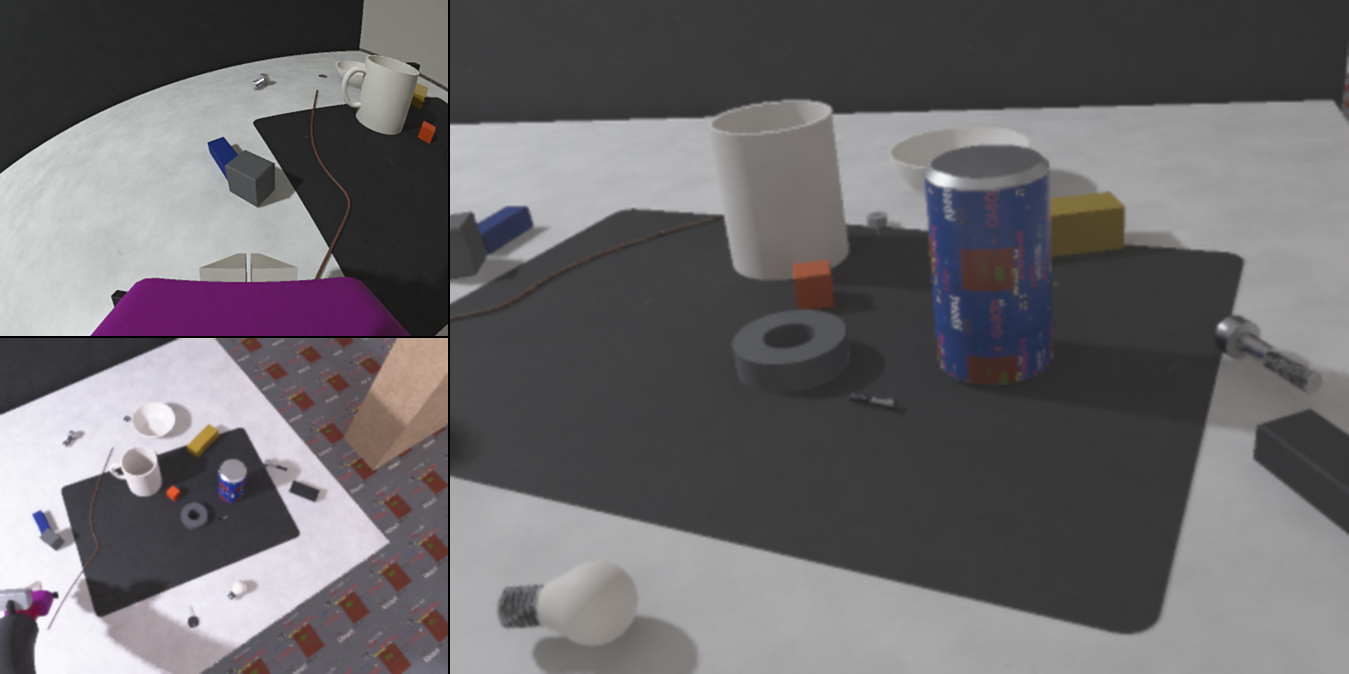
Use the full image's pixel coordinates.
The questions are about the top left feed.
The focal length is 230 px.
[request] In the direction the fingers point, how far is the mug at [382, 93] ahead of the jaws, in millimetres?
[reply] 179
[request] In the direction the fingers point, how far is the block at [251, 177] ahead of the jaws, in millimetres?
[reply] 99
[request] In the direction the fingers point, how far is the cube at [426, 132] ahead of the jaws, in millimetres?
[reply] 188
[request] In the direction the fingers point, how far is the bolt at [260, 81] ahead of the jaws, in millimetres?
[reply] 356
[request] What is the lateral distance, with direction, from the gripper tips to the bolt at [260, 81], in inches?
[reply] 1.0 right
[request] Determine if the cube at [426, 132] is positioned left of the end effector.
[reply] nope
